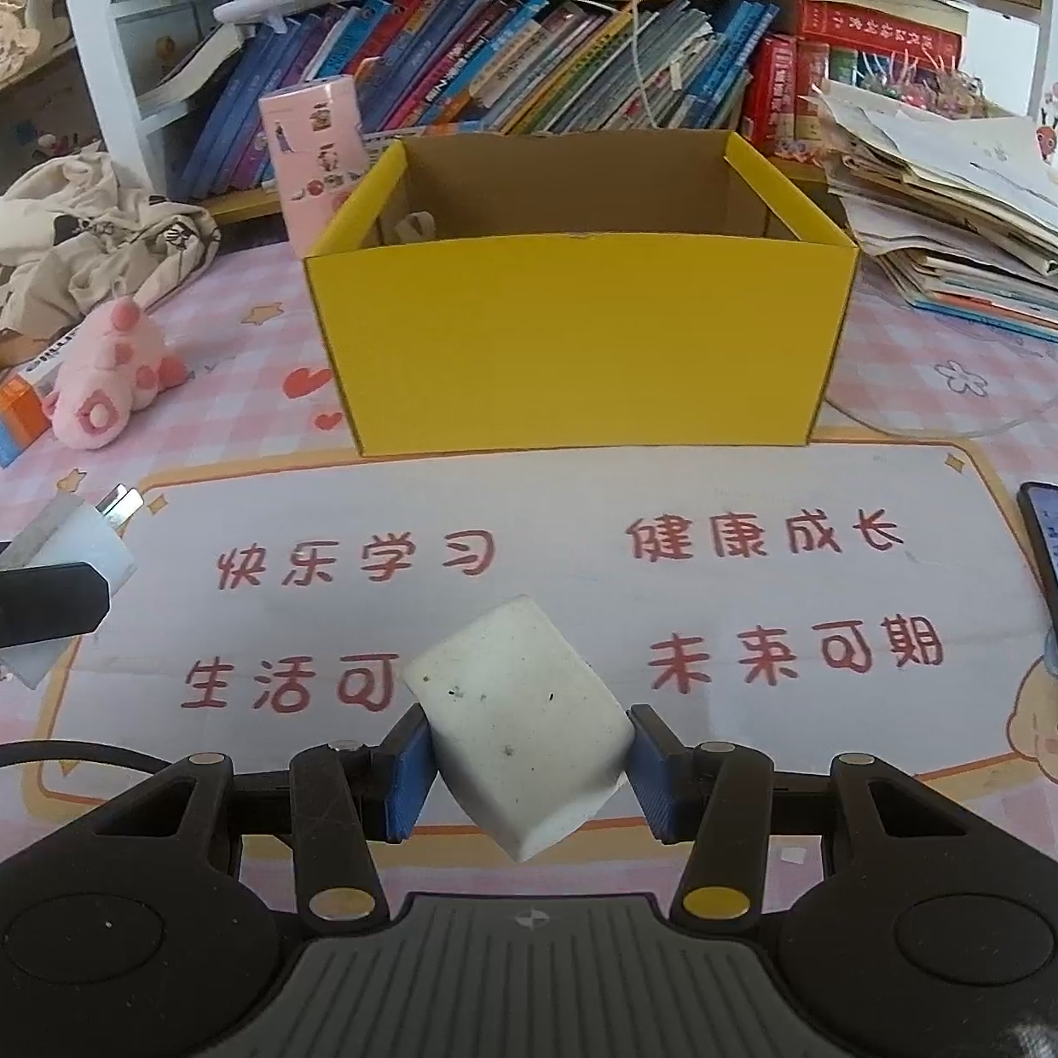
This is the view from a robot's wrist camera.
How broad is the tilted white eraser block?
Approximately 0.040 m

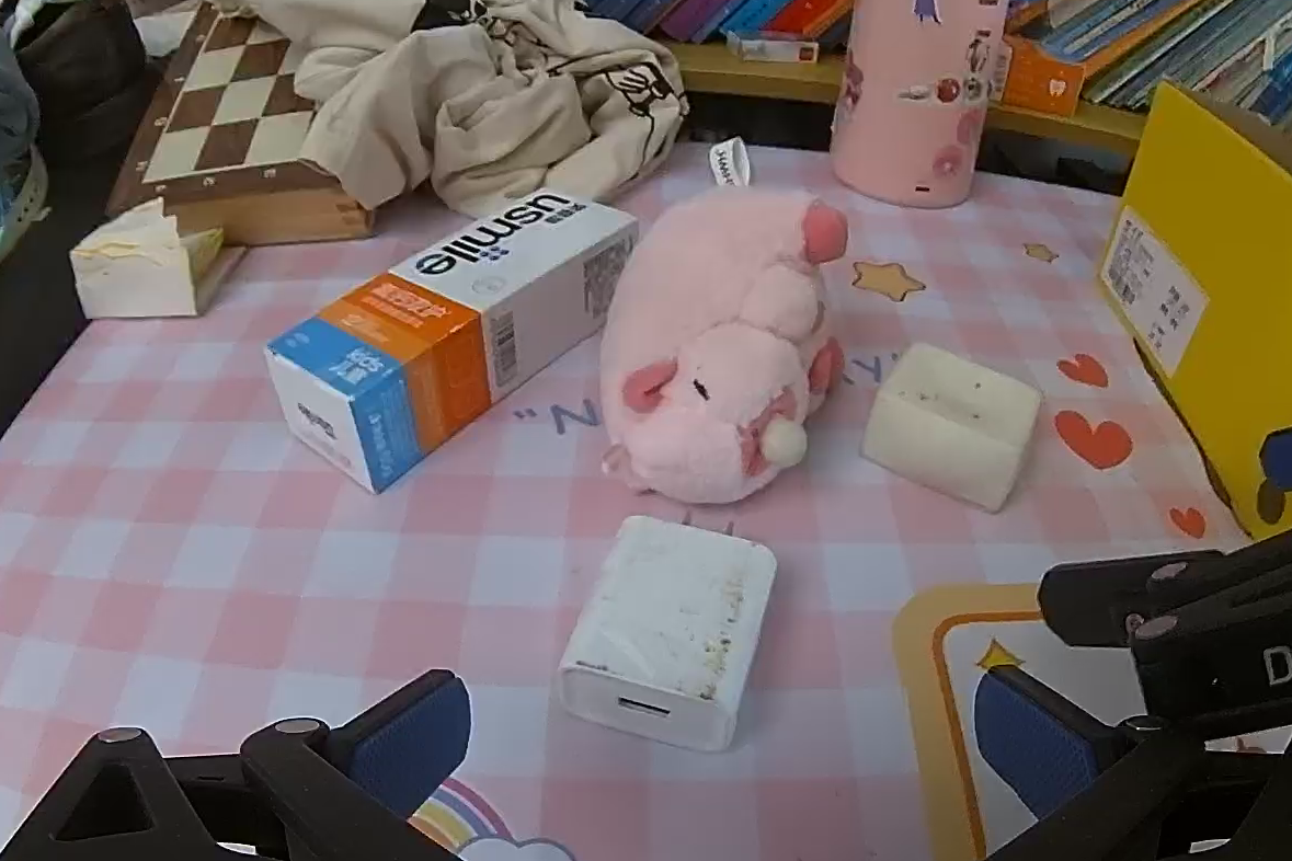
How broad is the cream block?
Approximately 0.053 m

